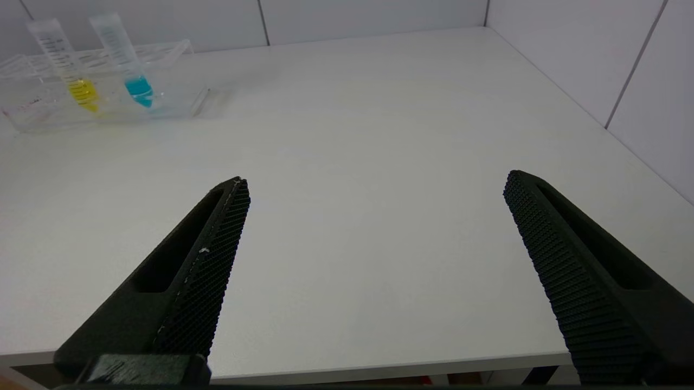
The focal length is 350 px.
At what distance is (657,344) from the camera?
6.1 centimetres

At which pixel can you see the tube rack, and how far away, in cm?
[103,103], 47.1 cm

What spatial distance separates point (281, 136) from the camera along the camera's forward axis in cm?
43.8

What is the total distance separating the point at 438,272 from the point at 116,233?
29.6 cm

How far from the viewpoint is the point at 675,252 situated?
0.869ft

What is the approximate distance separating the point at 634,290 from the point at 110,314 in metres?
0.11

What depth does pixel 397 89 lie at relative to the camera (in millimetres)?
510

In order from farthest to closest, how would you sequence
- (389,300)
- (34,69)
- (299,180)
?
1. (34,69)
2. (299,180)
3. (389,300)

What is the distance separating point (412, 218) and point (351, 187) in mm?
72

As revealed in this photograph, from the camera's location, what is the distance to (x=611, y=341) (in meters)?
0.07

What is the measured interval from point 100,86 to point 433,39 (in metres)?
0.53

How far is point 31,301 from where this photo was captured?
11.08 inches

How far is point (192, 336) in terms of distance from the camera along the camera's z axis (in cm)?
7.7

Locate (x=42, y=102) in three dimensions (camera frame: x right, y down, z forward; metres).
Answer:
(-0.419, -0.133, 0.478)

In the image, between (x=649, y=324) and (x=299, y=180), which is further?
(x=299, y=180)

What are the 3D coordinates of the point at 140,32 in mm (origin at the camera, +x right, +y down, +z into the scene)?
(-395, -316, 660)

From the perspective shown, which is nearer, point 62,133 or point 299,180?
point 299,180

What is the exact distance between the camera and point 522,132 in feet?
1.32
